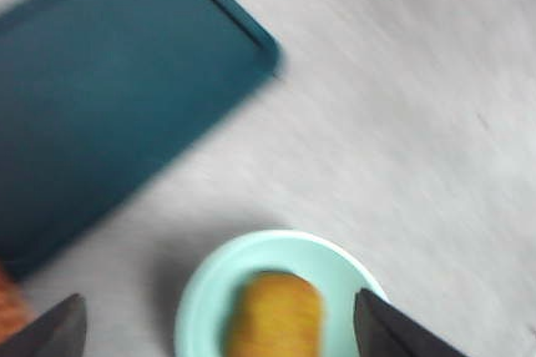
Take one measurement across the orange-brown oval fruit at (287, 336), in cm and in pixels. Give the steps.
Physical size ~ 5.3 cm
Edge pixels: (228, 332), (321, 339)
Size in the image = sqrt((321 - 228)**2 + (339 - 332)**2) = 93 px
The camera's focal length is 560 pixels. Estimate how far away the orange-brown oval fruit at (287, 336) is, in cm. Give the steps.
Depth = focal length * physical size / size in the image = 560 * 5.3 / 93 = 31.9 cm
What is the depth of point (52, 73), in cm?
39.0
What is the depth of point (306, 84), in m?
0.431
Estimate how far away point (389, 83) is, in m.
0.447
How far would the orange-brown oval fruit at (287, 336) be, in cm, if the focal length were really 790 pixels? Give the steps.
Depth = focal length * physical size / size in the image = 790 * 5.3 / 93 = 45.0 cm
